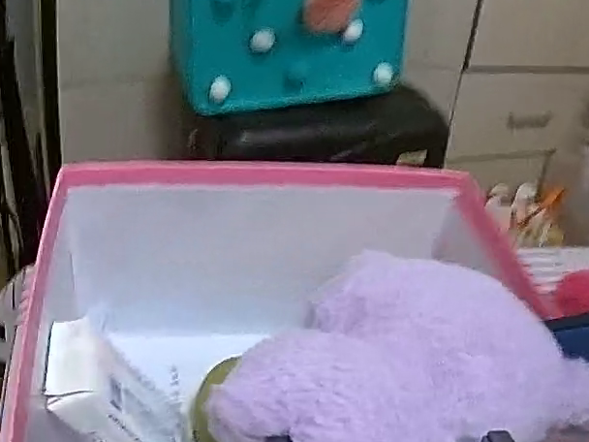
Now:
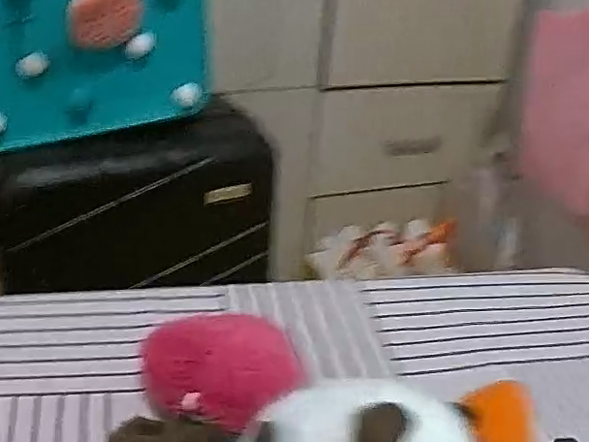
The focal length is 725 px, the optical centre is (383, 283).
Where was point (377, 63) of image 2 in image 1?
[510, 50]
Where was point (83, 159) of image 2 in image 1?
[299, 124]
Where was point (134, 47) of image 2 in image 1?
[349, 32]
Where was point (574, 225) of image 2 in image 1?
out of view
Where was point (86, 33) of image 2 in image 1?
[320, 20]
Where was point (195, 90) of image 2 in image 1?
[389, 71]
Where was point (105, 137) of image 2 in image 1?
[312, 105]
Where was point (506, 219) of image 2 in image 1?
out of view
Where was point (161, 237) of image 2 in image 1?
hidden
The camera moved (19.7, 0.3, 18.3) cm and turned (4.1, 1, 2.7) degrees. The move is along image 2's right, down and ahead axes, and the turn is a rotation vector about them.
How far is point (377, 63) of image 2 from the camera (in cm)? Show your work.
Match in image 1: (510, 50)
Lens distortion: too large to triangulate
Depth by eye ~ 108.4 cm
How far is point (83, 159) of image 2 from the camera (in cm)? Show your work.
Match in image 1: (299, 124)
Lens distortion: too large to triangulate
Depth by eye ~ 74.2 cm
